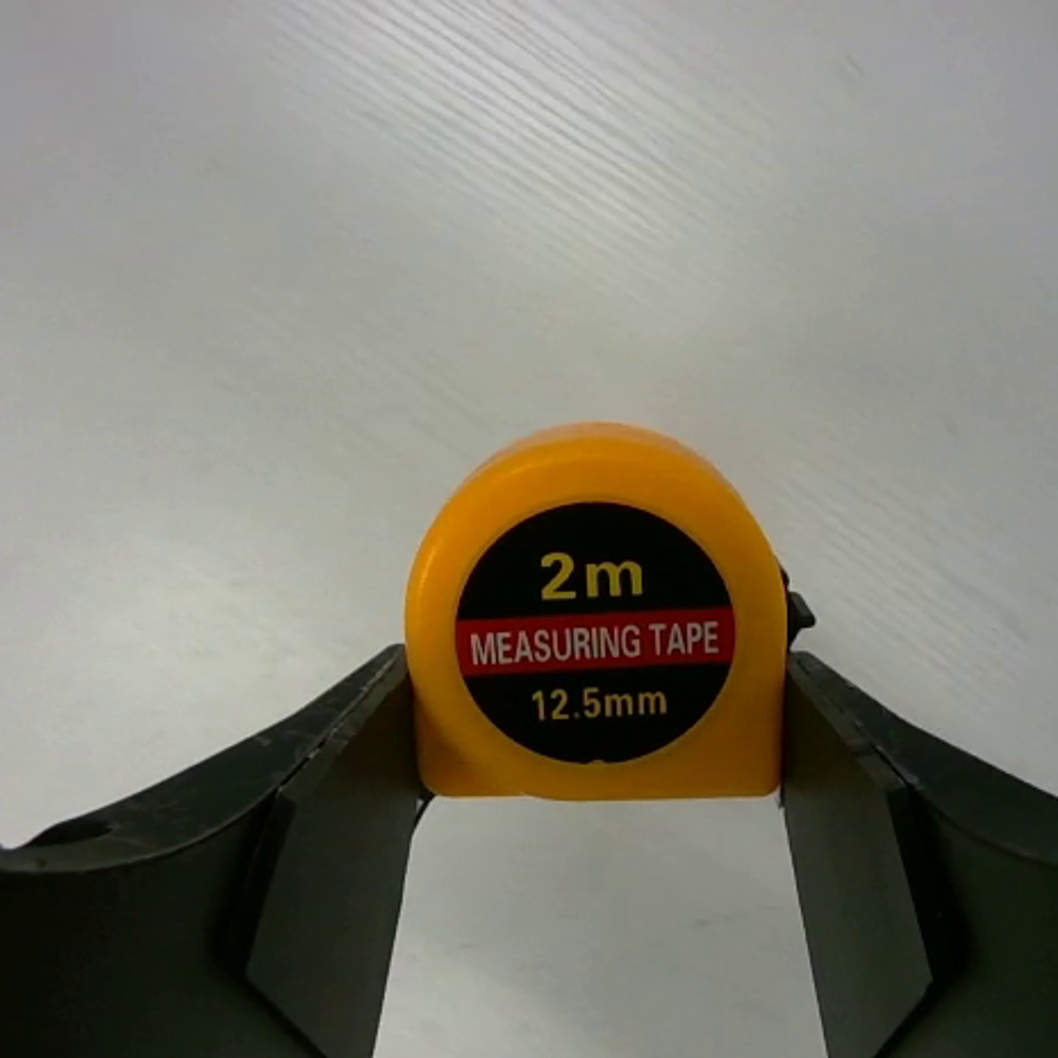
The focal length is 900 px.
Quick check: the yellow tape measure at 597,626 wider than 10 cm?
No.

